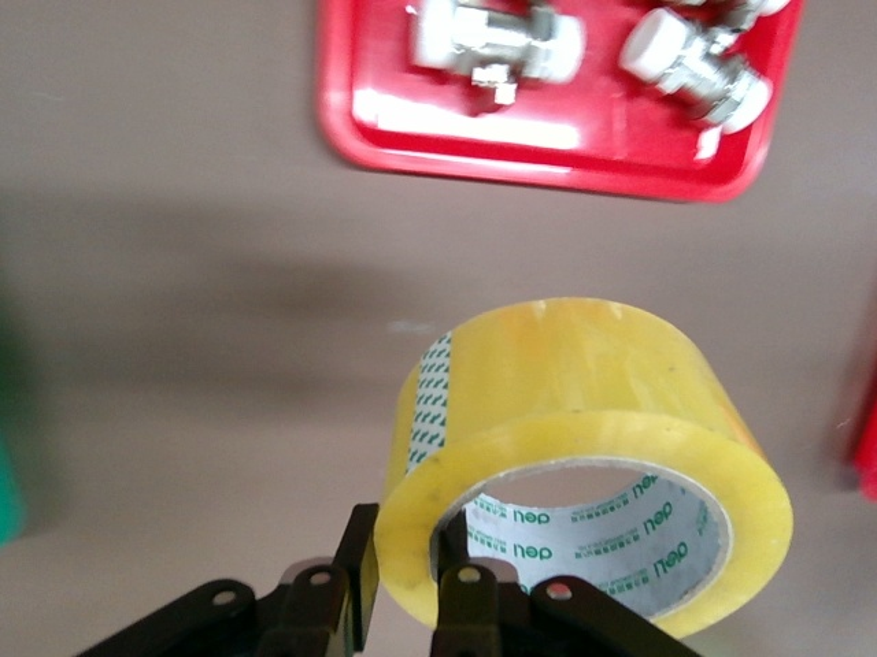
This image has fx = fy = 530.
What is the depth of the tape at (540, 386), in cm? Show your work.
Actual size ≈ 9.2 cm
Edge pixels: (390, 455), (775, 474)
Size in pixels = sqrt((775 - 390)^2 + (474 - 455)^2) = 385 px
Distance = focal length * actual size / size in pixels = 530 * 9.2 / 385 = 12.7 cm
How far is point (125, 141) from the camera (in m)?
0.33
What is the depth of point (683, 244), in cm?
44.4
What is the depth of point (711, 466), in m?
0.12
